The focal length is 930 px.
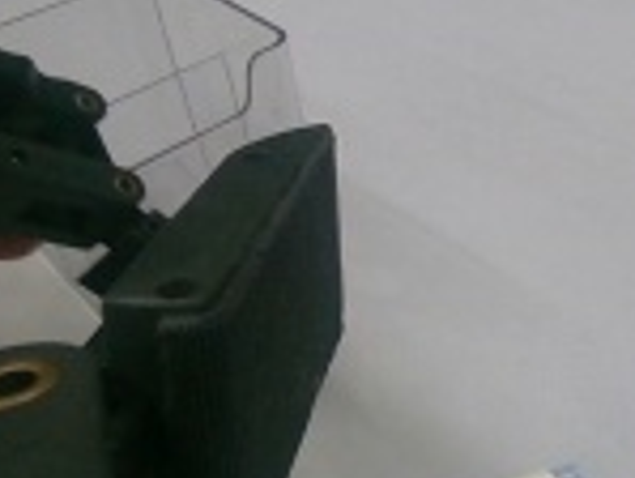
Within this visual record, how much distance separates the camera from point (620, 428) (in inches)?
10.25

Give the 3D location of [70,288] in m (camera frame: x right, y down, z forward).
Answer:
(-0.083, 0.016, 0.351)

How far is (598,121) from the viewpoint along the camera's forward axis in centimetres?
37.1

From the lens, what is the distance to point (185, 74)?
0.948 feet

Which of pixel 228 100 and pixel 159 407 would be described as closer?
pixel 159 407

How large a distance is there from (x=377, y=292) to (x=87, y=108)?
132 mm

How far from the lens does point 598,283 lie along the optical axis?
0.304m

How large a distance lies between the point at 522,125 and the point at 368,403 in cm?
14.9

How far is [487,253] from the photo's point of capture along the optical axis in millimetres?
325

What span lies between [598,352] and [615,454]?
0.122 feet

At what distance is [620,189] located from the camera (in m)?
0.337

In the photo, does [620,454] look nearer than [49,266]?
Yes

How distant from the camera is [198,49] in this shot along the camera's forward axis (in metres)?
0.305

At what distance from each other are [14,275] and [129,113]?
0.104m

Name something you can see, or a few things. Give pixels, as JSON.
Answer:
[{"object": "clear box", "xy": [138, 61]}]

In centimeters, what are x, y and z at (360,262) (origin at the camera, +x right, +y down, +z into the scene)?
(1.6, 0.8, 33.4)

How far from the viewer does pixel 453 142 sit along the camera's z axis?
37.8 centimetres

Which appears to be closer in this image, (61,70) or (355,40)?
(61,70)
